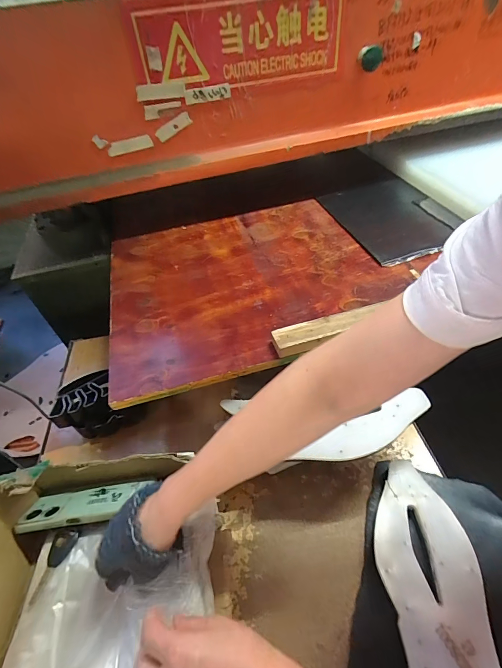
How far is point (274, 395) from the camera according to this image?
0.309 m

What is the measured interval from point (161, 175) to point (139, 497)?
535 mm

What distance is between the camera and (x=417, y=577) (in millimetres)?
385

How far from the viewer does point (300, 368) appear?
1.010 ft

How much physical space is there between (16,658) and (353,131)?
0.933m

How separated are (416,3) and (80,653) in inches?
40.86

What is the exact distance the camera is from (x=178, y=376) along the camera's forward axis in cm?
44.8

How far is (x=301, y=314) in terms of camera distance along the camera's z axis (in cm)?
51.1

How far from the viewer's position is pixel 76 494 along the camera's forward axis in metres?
0.474

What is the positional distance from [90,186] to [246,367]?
445 millimetres

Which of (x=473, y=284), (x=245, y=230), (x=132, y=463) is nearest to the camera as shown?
(x=473, y=284)

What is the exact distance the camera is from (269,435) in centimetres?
31.2

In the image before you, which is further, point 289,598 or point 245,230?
point 245,230

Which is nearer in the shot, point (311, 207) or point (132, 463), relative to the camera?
point (132, 463)

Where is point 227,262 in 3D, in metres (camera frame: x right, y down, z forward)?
(-0.042, -0.129, 0.615)

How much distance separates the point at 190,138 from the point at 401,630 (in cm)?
76.0

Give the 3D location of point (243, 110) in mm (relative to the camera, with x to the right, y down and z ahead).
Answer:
(-14, -403, 608)

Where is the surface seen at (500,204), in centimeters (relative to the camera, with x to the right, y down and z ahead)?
(16.0, -8.3, 21.6)

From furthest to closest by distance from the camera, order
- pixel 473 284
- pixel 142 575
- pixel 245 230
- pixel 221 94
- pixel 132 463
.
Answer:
pixel 245 230 → pixel 221 94 → pixel 132 463 → pixel 142 575 → pixel 473 284

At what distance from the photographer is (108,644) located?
1.170ft

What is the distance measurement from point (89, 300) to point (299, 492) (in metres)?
0.599

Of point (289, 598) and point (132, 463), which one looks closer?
point (289, 598)

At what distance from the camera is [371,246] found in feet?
1.971
